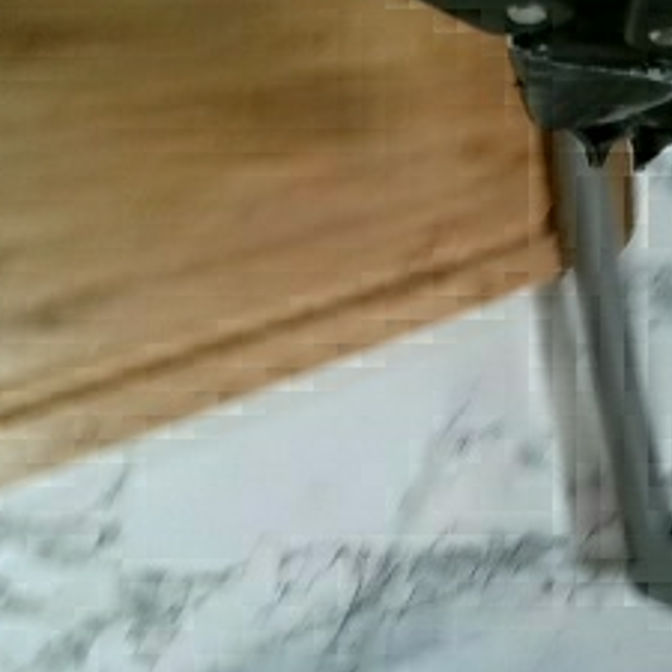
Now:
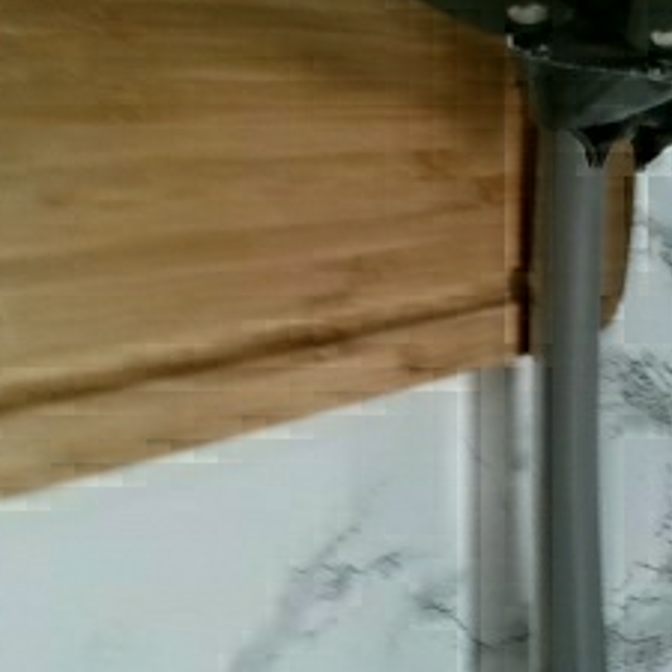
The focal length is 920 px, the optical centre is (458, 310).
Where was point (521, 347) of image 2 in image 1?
[564, 265]
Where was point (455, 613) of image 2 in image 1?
[550, 459]
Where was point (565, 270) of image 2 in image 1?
[586, 205]
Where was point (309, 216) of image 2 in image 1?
[405, 197]
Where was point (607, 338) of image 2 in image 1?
[636, 253]
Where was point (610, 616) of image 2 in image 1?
[671, 462]
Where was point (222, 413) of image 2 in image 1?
[371, 330]
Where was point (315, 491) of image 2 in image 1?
[437, 383]
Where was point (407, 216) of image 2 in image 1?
[469, 186]
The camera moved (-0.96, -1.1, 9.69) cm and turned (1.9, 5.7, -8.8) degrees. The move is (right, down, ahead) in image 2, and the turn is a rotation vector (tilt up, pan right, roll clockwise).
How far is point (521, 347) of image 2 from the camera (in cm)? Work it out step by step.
In image 1: (564, 265)
Lens distortion: small
Corrected for the turn = (564, 265) rotated by (-1.9, -5.7, 8.8) degrees = (476, 305)
Parallax in x = 476 - 521 = -45 px
Pixels from centre = 476 - 458 = 18 px
Depth = (focal length * move right - pixels from centre * move ahead) / parallax = (920 * (-0.96) - 18 * 9.69) / (-45) = (-883.2 - 174.42) / (-45) = -1057.62 / (-45) = 23.5 cm
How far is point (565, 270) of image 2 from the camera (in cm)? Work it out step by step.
In image 1: (586, 205)
Lens distortion: small
Corrected for the turn = (586, 205) rotated by (-1.9, -5.7, 8.8) degrees = (506, 250)
Parallax in x = 506 - 565 = -59 px
Pixels from centre = 506 - 458 = 48 px
Depth = (focal length * move right - pixels from centre * move ahead) / parallax = (920 * (-0.96) - 48 * 9.69) / (-59) = (-883.2 - 465.12) / (-59) = -1348.32 / (-59) = 22.9 cm
